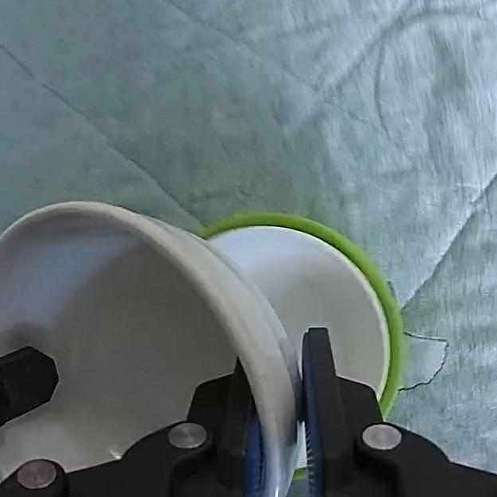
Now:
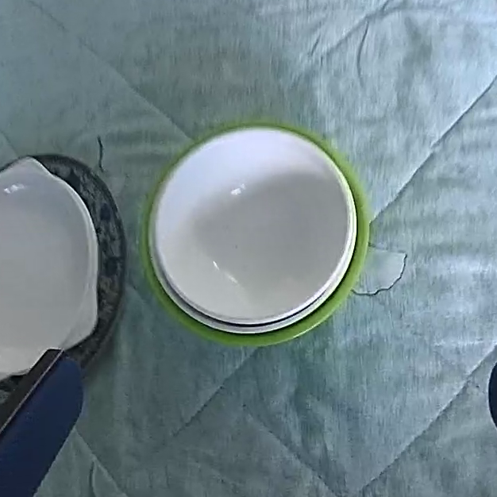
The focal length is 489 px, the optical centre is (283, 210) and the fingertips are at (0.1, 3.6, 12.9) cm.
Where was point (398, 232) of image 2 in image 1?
[438, 316]
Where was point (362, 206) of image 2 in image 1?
[392, 310]
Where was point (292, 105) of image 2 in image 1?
[301, 160]
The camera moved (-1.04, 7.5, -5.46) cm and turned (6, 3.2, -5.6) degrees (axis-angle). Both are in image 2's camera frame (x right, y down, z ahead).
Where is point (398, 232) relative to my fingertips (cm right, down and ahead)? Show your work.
Same point in image 1: (438, 316)
Lens distortion: small
Corrected for the turn = (438, 316) rotated by (-6, -3.2, 5.6) degrees = (399, 383)
Disparity in y = 383 - 232 = 151 px
Pixels from centre = 383 - 210 = 173 px
Depth = (focal length * move down - pixels from centre * move ahead) / disparity = (489 * 7.5 - 173 * (-5.46)) / 151 = (3667.5 - (-944.58)) / 151 = 4612.08 / 151 = 30.5 cm
Right of the camera ~ 7.4 cm
Down from the camera ~ 1.4 cm
From the fingertips = (right, down, depth) - fingertips = (7.4, 1.4, 30.5) - (0.1, 3.6, 12.9) = (7.3, -2.2, 17.6) cm
Between the fingers? no
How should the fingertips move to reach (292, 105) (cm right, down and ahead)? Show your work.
Same point in image 1: (301, 160)
Lens distortion: small
Corrected for the turn = (301, 160) rotated by (-6, -3.2, 5.6) degrees = (276, 212)
Disparity in y = 212 - 105 = 107 px
Pixels from centre = 212 - 210 = 2 px
Depth = (focal length * move down - pixels from centre * move ahead) / disparity = (489 * 7.5 - 2 * (-5.46)) / 107 = (3667.5 - (-10.92)) / 107 = 3678.42 / 107 = 34.4 cm
Right of the camera = (x - centre x) * depth / focal length = (292 - 283) * 34.4 / 489 = 0.6 cm
Down from the camera = (y - centre y) * depth / focal length = (105 - 210) * 34.4 / 489 = -7.4 cm
From the fingertips = (right, down, depth) - fingertips = (0.6, -7.4, 34.4) - (0.1, 3.6, 12.9) = (0.5, -11.0, 21.5) cm
Between the fingers? no
